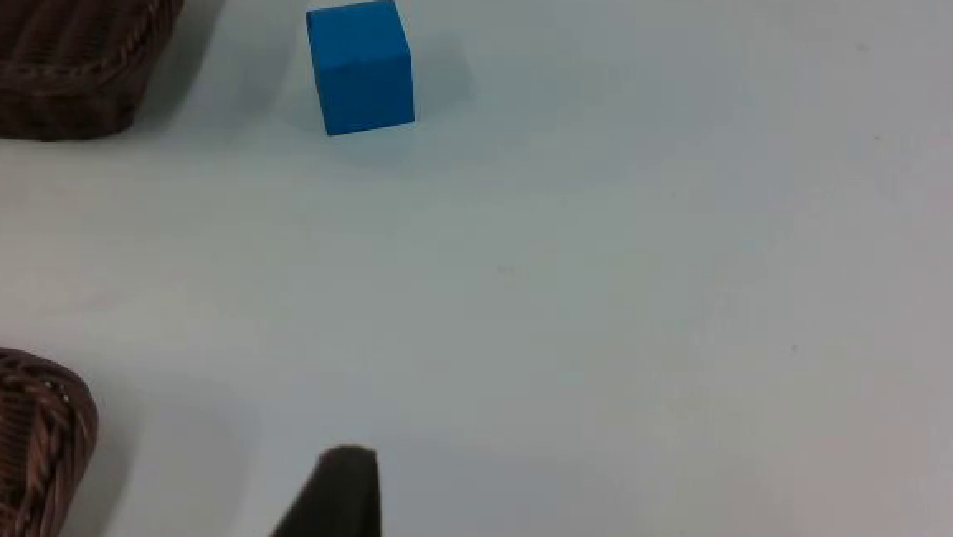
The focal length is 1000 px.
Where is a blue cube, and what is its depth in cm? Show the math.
Pixel: (360, 48)
Opposite edges: (353, 6), (372, 128)
Apparent size = √((372 − 353)² + (128 − 6)²) = 123 px
True size ≈ 6.6 cm
Distance = focal length × true size ÷ apparent size = 1000 × 6.6 ÷ 123 = 53.7 cm
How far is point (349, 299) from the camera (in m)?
0.477
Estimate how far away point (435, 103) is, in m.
0.564
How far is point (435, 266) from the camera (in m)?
0.488
